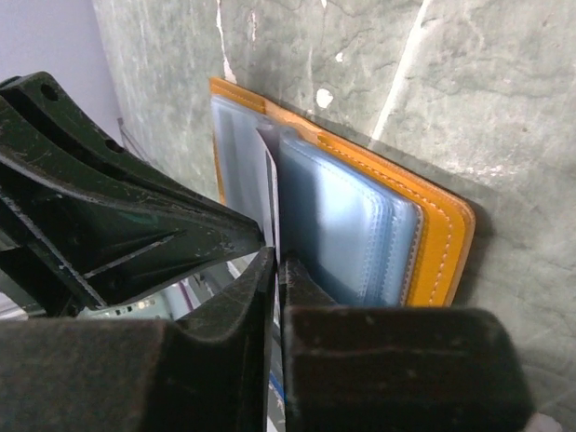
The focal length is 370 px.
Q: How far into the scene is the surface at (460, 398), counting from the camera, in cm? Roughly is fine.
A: Roughly 3 cm
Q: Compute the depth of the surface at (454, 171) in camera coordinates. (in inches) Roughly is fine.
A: Roughly 3 in
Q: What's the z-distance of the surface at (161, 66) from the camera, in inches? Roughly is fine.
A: Roughly 11 in
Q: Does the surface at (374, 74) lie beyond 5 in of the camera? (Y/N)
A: N
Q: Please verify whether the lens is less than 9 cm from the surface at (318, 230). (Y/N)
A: N
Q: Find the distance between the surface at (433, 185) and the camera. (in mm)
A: Roughly 89 mm
